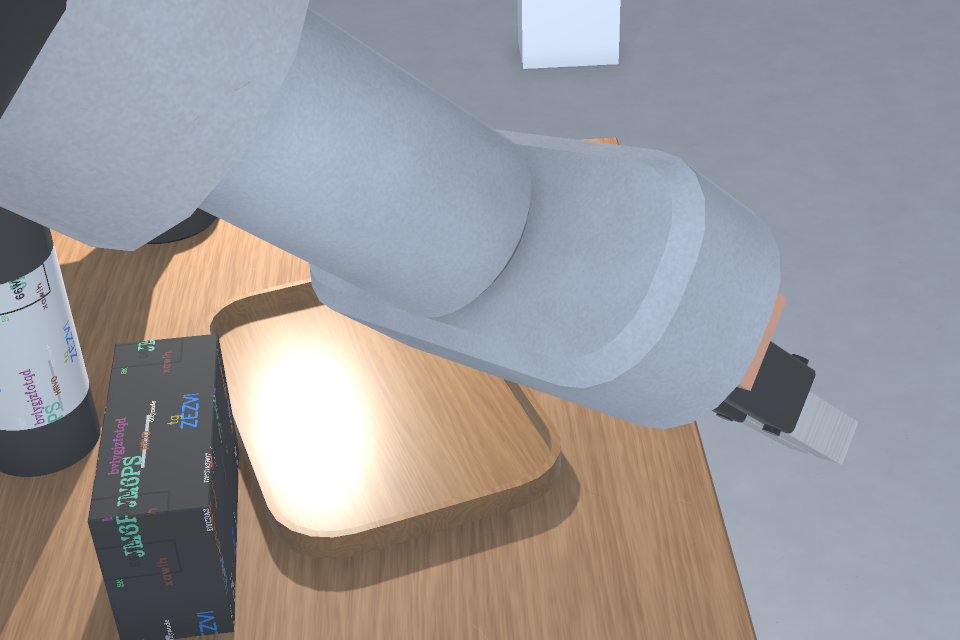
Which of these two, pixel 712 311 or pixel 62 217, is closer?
pixel 62 217

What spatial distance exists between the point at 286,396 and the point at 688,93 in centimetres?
188.7

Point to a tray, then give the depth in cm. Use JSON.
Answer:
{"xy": [370, 428], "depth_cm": 91.3}

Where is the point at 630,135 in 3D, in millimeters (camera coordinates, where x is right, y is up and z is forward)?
(284, 348, 2542)

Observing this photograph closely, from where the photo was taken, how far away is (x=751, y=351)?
0.848 feet

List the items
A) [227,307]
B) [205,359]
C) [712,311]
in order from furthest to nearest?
[227,307] → [205,359] → [712,311]

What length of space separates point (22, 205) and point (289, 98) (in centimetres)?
4.7

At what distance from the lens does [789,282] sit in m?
2.123

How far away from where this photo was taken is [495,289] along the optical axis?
0.273m

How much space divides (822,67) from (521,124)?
0.656 m

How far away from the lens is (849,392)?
1.895 metres

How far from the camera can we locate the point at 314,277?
12.59 inches

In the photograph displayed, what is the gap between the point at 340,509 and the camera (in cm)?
84.9

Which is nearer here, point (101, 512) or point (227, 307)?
point (101, 512)

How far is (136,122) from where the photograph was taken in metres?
0.203

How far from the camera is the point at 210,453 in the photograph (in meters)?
0.751

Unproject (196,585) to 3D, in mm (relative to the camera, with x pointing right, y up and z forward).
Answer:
(-157, -147, 747)
